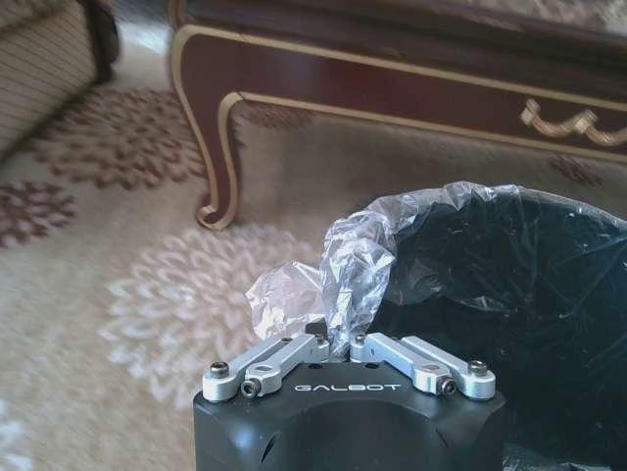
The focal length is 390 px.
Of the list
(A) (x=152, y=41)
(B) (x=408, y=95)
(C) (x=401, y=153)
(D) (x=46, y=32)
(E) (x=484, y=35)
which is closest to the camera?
(E) (x=484, y=35)

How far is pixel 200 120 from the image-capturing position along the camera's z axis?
69.5 centimetres

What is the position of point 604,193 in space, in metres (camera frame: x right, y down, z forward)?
(1.002, -0.167, 1.334)

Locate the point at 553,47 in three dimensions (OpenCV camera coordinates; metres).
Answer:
(0.367, -0.301, 0.595)

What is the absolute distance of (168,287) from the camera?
0.727 m

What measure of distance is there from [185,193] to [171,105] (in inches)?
19.02

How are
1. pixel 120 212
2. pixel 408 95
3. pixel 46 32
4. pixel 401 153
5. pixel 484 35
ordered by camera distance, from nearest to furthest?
pixel 484 35 → pixel 408 95 → pixel 120 212 → pixel 46 32 → pixel 401 153

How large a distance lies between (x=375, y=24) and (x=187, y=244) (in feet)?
1.800

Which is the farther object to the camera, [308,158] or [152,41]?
[152,41]

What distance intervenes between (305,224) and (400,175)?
41.2 cm

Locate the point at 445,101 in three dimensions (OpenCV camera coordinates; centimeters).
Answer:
(22.4, -24.4, 67.1)

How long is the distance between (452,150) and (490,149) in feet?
0.548

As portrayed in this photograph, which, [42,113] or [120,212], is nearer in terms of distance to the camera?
[120,212]

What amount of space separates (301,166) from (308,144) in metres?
0.137

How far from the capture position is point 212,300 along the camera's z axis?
72.2 cm

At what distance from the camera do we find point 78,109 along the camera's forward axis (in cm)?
114.9

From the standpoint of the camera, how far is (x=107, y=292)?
694 mm

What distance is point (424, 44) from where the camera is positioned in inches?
24.00

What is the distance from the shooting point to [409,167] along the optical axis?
1.234m

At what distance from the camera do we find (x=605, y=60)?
24.09 inches

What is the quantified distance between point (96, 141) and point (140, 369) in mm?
722

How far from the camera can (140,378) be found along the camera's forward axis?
59.1 cm
